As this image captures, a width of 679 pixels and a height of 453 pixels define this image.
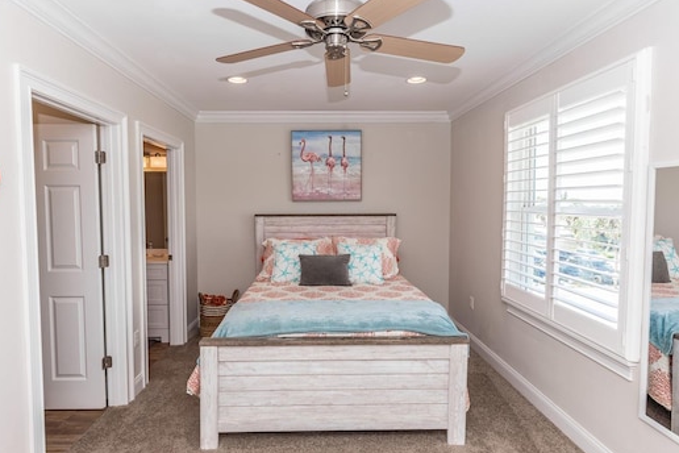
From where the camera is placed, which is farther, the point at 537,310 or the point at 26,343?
the point at 537,310

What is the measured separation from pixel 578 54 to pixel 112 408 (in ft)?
12.1

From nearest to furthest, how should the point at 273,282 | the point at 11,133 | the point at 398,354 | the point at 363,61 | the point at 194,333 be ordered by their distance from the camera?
the point at 11,133 → the point at 398,354 → the point at 363,61 → the point at 273,282 → the point at 194,333

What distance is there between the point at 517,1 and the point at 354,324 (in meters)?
1.89

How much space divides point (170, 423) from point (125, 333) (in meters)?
0.69

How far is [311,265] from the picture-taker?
3707mm

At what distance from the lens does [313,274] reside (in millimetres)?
3674

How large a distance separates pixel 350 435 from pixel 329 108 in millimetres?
3018

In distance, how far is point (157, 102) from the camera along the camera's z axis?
351cm

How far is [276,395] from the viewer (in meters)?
2.49

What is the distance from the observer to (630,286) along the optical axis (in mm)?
2131

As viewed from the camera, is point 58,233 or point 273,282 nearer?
point 58,233

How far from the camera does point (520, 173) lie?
320cm

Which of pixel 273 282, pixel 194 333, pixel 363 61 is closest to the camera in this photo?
pixel 363 61

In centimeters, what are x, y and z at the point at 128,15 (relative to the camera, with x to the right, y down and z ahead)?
(-110, -109, 220)

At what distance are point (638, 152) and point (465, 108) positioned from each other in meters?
2.35

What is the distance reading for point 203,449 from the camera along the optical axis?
8.08ft

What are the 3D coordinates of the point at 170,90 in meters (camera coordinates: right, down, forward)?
(-1.43, -1.15, 3.60)

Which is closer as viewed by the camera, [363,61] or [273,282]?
[363,61]

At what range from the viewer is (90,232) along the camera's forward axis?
2832 mm

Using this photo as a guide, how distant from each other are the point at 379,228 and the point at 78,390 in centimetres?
304

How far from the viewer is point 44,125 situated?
2803mm

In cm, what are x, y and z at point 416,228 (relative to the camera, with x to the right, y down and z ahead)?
(84, 2, 485)
